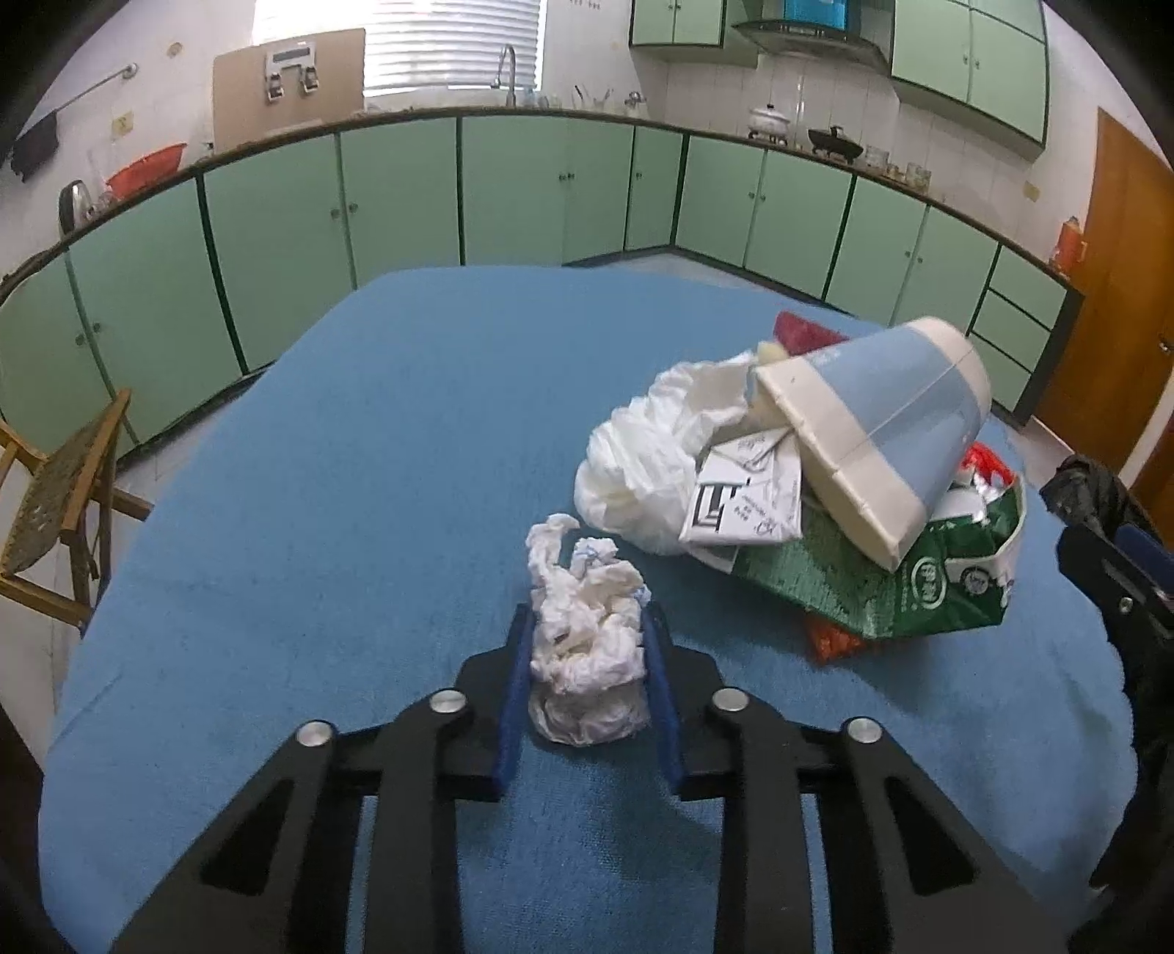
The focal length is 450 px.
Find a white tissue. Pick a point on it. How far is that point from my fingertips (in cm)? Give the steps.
Where the fingertips would meet: at (585, 616), depth ≈ 13.1 cm
White tissue: at (588, 647), depth ≈ 10.9 cm
Ahead = object depth − fingertip depth = 10.9 − 13.1 = -2.2 cm
Right of the fingertips ≈ 0.1 cm
Down from the fingertips ≈ 0.3 cm
Total distance = √(ahead² + right² + down²) = √((-2.2)² + 0.1² + 0.3²) = 2.2 cm
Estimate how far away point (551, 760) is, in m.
0.108
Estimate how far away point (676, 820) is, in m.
0.097
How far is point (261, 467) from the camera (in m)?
0.178
